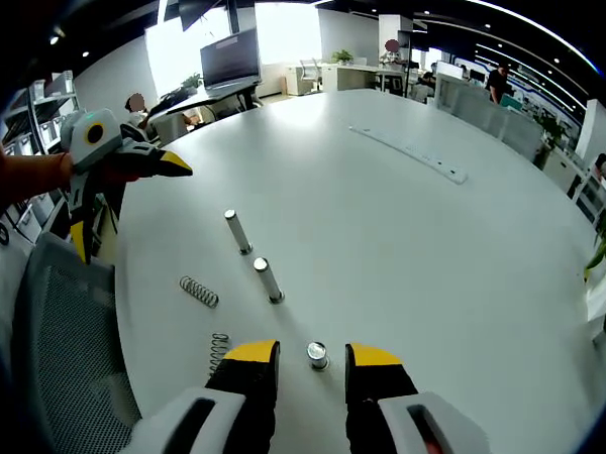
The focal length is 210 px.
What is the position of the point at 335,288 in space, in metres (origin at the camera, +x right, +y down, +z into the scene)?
(0.033, 0.060, 0.205)

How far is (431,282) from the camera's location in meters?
0.196

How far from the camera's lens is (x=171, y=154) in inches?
8.50

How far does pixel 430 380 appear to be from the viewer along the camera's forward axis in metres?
0.127

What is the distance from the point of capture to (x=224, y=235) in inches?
10.51

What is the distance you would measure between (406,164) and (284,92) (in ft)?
15.295

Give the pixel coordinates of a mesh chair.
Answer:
(66, 358)

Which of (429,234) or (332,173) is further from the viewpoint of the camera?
(332,173)

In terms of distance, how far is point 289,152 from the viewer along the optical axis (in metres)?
0.412

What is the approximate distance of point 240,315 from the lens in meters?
0.191

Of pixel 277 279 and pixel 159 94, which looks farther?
pixel 159 94

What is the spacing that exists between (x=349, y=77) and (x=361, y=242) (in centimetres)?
396.5

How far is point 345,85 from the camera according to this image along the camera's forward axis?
314.2 cm

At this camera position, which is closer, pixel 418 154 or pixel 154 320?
pixel 154 320

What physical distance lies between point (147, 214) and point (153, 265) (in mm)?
142

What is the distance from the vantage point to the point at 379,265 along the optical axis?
218 millimetres

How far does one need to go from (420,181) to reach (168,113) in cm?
94.6

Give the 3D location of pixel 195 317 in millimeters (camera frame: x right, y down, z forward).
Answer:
(-113, 92, 189)
